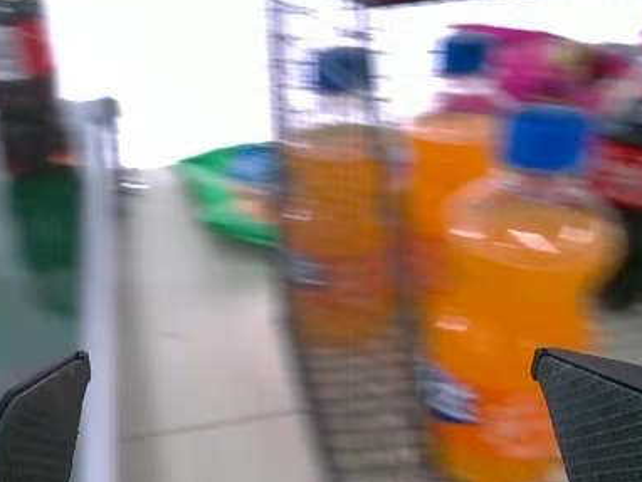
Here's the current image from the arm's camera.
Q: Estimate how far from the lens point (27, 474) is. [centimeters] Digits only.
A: 7.1
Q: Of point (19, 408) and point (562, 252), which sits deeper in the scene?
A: point (562, 252)
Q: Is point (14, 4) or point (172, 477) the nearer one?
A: point (172, 477)
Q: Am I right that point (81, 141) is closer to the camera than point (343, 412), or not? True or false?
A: False.
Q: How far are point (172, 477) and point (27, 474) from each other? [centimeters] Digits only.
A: 24.0
